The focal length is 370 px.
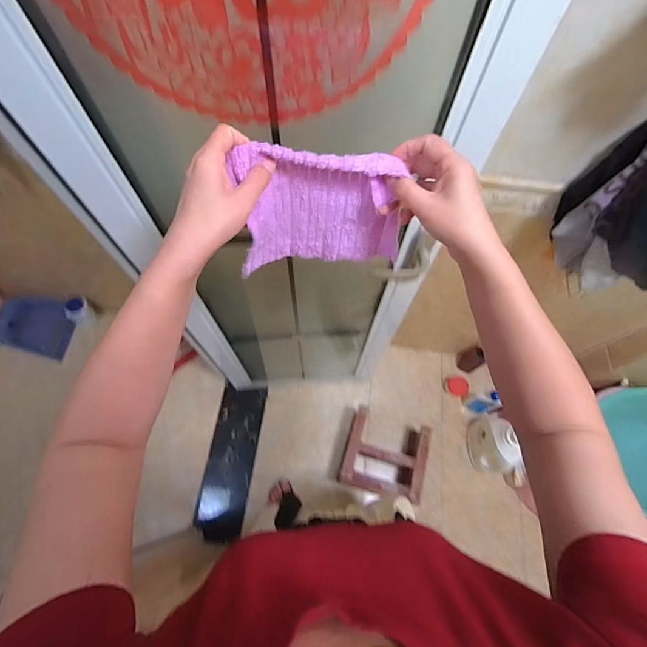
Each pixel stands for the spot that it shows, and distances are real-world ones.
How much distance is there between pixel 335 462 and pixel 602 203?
1.098 m

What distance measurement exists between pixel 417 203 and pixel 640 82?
47.0cm

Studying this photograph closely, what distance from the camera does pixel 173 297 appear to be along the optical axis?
325 mm

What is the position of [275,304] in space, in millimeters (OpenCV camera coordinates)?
(-203, -81, 1559)

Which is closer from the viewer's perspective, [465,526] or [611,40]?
[611,40]

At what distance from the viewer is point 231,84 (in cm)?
37.9

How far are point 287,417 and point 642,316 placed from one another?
118.9 centimetres

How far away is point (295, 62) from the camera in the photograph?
14.49 inches

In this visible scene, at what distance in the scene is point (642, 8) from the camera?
0.453 m

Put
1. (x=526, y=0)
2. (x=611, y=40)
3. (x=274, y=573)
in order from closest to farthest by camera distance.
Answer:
1. (x=274, y=573)
2. (x=526, y=0)
3. (x=611, y=40)

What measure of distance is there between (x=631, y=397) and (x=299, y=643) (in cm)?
162.8

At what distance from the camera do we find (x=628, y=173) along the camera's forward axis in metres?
0.598

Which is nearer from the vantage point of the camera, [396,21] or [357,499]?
[396,21]

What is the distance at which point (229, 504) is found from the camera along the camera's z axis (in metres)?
1.264

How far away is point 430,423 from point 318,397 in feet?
1.459

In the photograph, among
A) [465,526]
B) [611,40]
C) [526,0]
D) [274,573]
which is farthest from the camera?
[465,526]

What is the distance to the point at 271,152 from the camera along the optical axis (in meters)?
0.344

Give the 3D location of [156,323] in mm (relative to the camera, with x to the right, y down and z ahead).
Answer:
(-147, 0, 324)

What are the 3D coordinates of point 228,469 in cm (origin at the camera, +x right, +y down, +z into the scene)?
(-33.7, 51.7, 131.1)

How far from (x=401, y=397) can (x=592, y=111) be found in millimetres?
1088

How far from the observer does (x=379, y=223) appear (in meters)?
0.437

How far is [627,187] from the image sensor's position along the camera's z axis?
59.6 centimetres

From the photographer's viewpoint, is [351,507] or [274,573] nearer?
[274,573]
